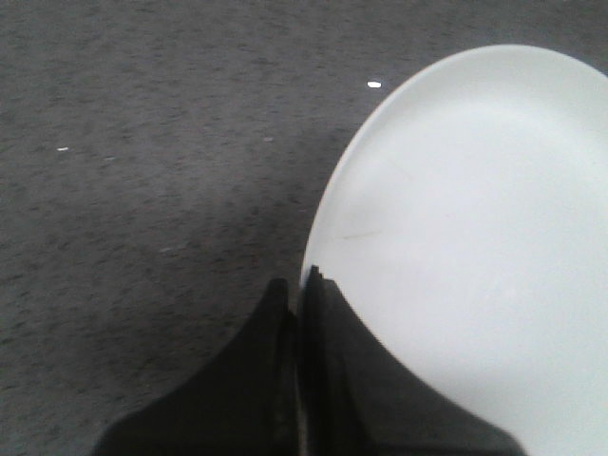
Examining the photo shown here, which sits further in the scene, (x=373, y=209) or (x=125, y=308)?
(x=125, y=308)

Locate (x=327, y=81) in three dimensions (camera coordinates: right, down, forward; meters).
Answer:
(0.015, -0.085, 0.317)

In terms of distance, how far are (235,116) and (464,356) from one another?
0.194 m

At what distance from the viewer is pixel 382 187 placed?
0.163 metres

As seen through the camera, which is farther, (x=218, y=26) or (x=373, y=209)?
(x=218, y=26)

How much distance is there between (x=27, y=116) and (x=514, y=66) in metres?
0.249

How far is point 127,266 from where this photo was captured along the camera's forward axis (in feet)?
0.811

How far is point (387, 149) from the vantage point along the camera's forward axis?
0.164m

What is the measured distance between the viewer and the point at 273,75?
1.011 feet

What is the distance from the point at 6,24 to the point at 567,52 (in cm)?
40.1

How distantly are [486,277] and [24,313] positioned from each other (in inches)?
8.40

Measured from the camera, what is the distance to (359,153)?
0.157 metres

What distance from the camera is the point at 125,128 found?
0.273 meters

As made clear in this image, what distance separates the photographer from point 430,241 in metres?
0.167

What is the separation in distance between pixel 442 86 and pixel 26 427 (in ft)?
0.760

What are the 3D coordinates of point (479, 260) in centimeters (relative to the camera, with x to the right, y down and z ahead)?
(6.4, 2.0, 17.2)

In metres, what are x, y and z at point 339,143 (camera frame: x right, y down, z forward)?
(0.023, -0.041, 0.302)

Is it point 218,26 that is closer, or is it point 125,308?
point 125,308

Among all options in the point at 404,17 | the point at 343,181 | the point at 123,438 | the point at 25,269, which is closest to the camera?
the point at 123,438

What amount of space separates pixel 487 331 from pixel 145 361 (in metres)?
0.162

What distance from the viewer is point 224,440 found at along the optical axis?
0.180 feet

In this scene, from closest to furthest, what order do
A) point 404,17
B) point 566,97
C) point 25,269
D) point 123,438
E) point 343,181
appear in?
point 123,438
point 343,181
point 566,97
point 25,269
point 404,17

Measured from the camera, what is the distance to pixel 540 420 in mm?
173
